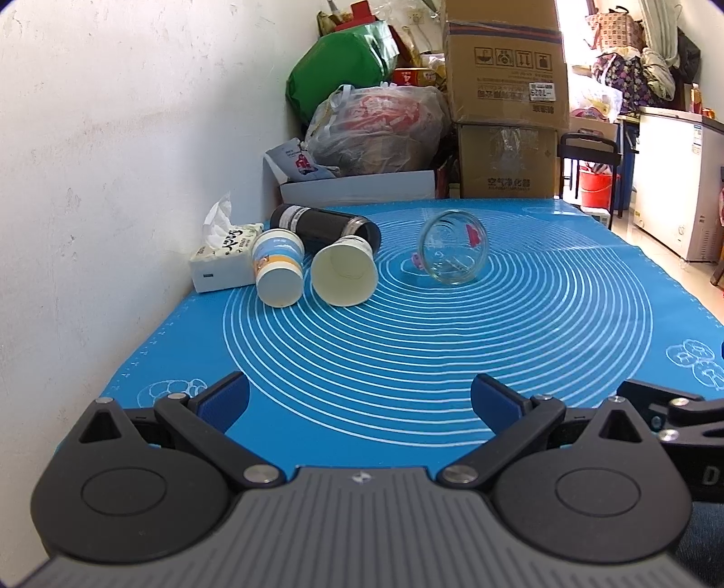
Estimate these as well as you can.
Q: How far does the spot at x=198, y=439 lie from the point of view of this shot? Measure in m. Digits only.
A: 0.070
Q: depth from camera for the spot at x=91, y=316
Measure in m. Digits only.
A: 0.277
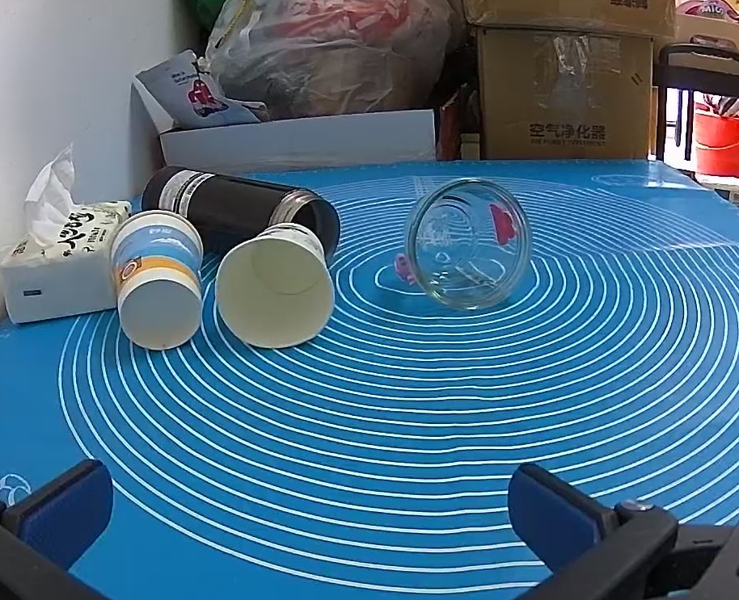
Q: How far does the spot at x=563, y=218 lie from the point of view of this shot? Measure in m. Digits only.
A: 0.534
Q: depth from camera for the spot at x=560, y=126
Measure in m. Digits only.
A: 0.768
